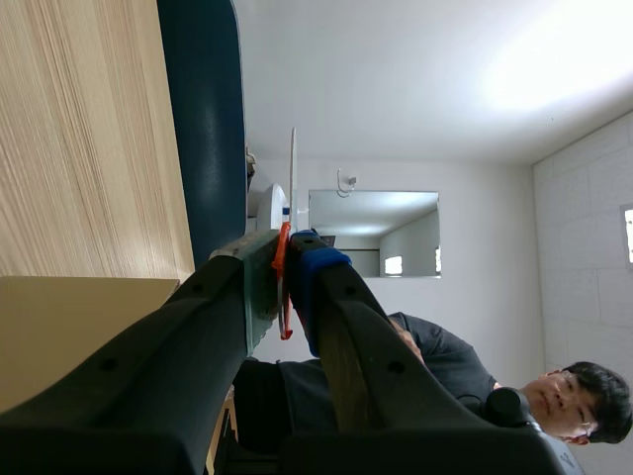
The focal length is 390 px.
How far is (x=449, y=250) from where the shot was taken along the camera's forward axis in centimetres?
279.7

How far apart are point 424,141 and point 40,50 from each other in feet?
8.108

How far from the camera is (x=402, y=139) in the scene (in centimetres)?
248.6

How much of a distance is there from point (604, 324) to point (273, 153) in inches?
90.78

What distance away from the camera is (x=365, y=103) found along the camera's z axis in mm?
2037

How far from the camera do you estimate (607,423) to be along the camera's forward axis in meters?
0.867

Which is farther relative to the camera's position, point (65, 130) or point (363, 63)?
point (363, 63)

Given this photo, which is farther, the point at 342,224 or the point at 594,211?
the point at 342,224

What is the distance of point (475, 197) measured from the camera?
2841 mm

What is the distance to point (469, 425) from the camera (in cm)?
5.6

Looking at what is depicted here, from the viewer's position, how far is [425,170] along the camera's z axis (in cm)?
286.7

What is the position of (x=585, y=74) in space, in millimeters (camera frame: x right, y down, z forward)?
(1162, -712, 1689)

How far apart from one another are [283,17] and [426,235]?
6.455 ft

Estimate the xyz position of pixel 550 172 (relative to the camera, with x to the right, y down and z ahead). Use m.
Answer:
(1.569, -0.432, 2.639)

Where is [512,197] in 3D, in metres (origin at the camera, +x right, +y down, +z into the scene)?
(1.404, -0.281, 2.838)

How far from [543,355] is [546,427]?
81.47 inches

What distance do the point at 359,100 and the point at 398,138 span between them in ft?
1.792

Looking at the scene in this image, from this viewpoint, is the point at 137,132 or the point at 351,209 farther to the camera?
the point at 351,209

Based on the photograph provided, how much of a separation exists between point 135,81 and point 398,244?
2.905 metres

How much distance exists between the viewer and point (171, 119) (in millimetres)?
479

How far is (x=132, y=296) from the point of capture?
0.201m

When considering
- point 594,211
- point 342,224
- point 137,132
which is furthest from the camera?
point 342,224

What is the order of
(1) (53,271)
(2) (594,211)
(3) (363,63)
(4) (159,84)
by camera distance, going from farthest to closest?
(2) (594,211), (3) (363,63), (4) (159,84), (1) (53,271)
